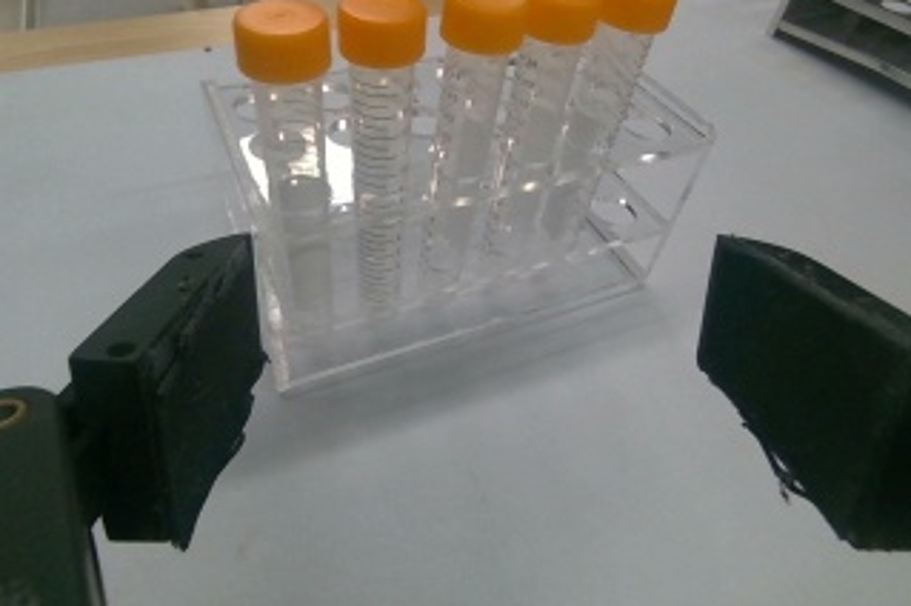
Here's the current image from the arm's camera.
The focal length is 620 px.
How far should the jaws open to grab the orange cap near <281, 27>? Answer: ~2.0 cm
